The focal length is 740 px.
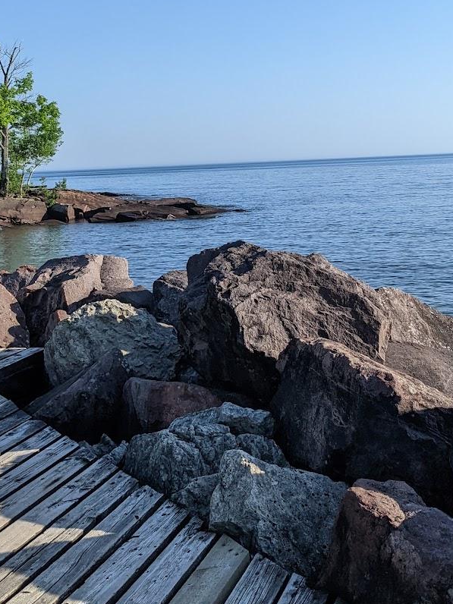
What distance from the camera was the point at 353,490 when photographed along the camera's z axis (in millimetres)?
3937

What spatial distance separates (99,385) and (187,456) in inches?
68.4

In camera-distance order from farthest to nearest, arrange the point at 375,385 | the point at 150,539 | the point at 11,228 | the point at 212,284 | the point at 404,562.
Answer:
1. the point at 11,228
2. the point at 212,284
3. the point at 375,385
4. the point at 150,539
5. the point at 404,562

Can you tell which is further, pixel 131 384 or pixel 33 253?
pixel 33 253

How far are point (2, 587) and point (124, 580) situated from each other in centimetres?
61

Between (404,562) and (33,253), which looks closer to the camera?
(404,562)

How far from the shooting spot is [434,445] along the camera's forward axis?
5.37 meters

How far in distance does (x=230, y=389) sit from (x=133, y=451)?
1466 mm

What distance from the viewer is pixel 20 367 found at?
7.99m

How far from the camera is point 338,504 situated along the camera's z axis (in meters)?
4.50

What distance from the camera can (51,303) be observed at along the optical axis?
10140 millimetres

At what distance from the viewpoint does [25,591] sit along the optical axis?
4.03 meters

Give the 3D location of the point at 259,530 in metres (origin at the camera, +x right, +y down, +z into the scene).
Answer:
(0.19, 1.25, 4.35)

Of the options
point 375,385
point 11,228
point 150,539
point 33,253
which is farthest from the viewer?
point 11,228

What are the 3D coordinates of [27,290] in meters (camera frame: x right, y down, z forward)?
(-3.04, -0.21, 11.48)

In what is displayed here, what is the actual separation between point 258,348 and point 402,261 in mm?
19383

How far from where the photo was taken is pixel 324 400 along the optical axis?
559 centimetres

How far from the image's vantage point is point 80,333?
25.1ft

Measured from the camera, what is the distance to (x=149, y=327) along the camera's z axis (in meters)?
8.04

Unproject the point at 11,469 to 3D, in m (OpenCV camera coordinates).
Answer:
(-1.52, 1.16, 5.54)

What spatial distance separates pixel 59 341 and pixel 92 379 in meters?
1.24

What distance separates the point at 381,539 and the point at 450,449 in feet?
6.09

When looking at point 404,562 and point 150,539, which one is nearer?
point 404,562
